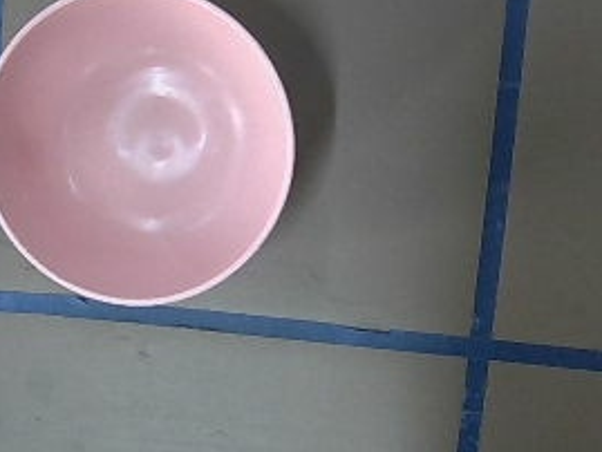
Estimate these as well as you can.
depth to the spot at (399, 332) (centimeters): 48.4
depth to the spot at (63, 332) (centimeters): 49.5
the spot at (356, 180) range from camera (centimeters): 47.7
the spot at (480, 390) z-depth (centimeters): 48.4
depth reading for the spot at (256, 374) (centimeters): 49.1
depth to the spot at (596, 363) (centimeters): 47.9
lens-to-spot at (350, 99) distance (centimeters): 47.3
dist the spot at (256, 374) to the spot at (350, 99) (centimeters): 13.7
